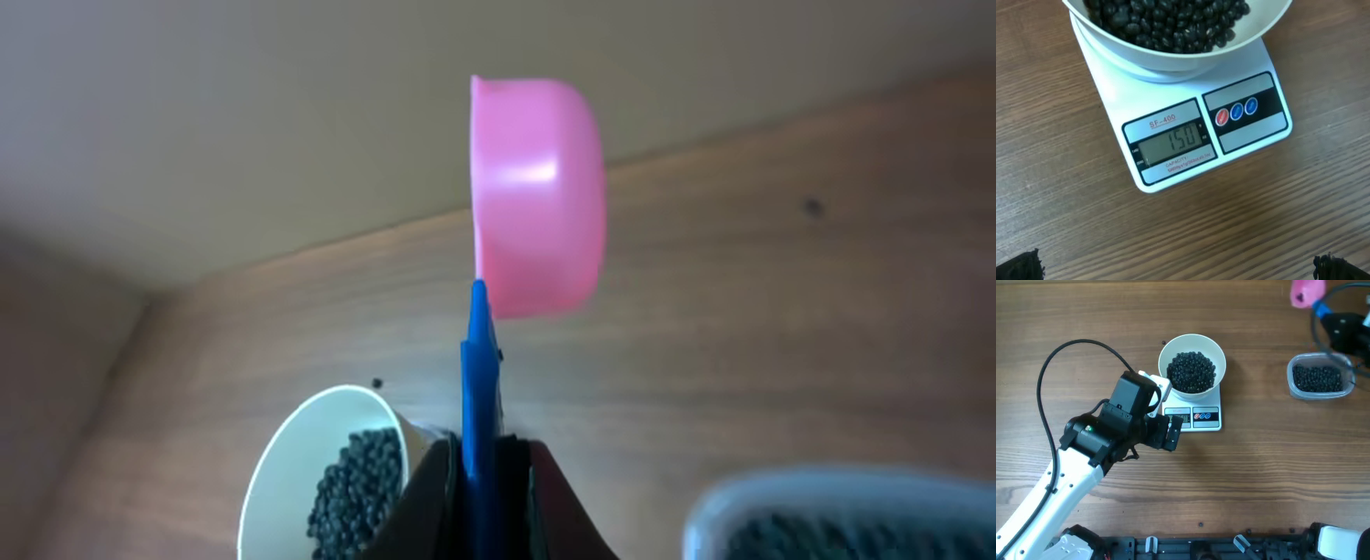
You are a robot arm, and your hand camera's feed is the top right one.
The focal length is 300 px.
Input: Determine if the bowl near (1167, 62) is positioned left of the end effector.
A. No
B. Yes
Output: B
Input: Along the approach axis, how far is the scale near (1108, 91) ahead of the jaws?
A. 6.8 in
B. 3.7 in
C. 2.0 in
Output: A
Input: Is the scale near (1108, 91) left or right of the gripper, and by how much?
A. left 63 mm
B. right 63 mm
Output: A
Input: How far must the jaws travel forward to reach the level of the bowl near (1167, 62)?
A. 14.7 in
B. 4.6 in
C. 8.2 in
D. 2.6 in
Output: B
